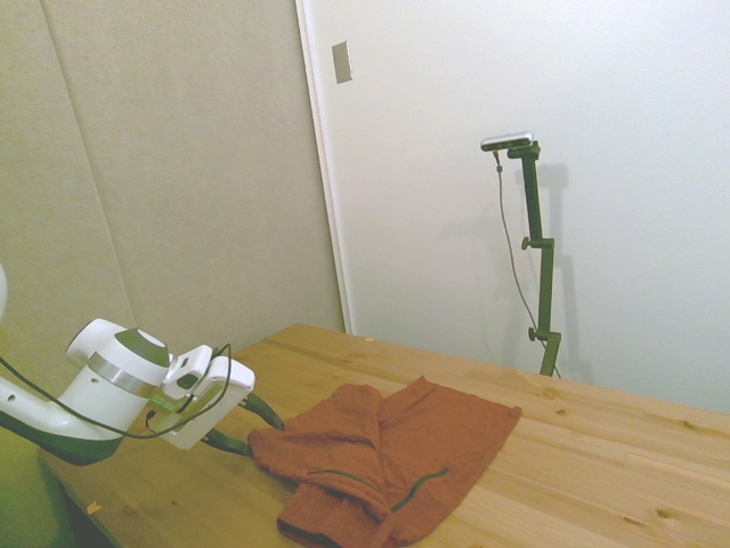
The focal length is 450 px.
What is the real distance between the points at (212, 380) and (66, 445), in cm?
20.8
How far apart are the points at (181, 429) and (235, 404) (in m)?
0.106
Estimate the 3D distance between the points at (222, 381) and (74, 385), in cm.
20.1
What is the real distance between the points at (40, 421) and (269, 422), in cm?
34.1
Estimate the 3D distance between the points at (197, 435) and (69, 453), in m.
0.236
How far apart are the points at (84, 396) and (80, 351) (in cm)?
9.5
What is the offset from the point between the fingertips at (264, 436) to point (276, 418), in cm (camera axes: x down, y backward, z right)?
-3.8, 1.7, 2.6
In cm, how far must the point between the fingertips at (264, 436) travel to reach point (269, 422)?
5.0
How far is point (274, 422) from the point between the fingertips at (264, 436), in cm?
5.2
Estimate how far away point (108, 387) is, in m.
0.579
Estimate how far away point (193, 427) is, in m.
0.761
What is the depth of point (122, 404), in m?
0.586
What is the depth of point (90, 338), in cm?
63.9
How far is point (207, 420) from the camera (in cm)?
75.5
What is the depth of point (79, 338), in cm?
64.7
